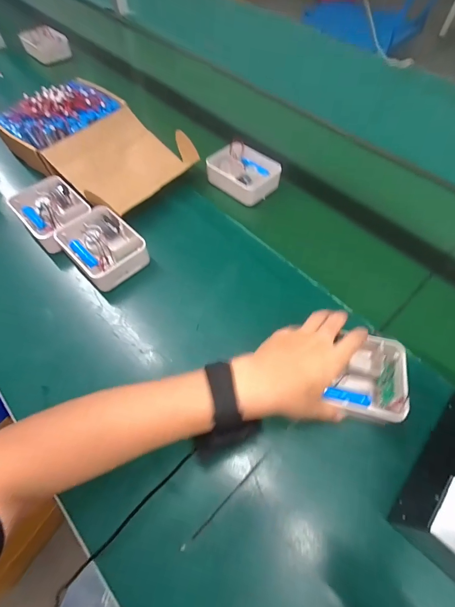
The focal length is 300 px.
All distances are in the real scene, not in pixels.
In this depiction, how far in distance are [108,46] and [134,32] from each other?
0.10 m

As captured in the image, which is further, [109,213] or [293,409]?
[109,213]

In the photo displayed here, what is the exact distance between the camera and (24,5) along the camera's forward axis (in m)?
1.09

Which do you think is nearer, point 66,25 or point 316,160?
point 316,160

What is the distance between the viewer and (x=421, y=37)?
2003 mm

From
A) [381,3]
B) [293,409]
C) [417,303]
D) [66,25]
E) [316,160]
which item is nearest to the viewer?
[293,409]

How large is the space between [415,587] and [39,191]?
73.9 centimetres

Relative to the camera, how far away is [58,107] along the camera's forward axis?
58.1 cm

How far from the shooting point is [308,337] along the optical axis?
327mm

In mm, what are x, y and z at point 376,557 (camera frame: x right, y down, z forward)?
(164, 281, 334)

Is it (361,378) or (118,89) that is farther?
(118,89)

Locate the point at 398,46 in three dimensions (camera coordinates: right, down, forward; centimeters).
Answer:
(108.7, -163.4, 192.1)

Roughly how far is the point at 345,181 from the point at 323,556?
0.71 metres

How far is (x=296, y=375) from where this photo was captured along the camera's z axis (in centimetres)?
29.0

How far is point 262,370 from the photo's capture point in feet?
0.94

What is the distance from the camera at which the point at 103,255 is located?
46.7cm

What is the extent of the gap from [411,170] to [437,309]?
350 mm

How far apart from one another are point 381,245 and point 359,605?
0.50 metres

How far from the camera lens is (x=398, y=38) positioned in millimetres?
1870

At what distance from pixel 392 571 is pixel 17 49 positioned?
4.837 feet

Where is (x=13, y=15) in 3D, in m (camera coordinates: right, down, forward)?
(-0.736, -0.990, 1.037)

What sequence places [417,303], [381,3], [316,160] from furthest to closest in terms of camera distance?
[381,3] > [316,160] > [417,303]

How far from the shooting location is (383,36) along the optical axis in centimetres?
184.2
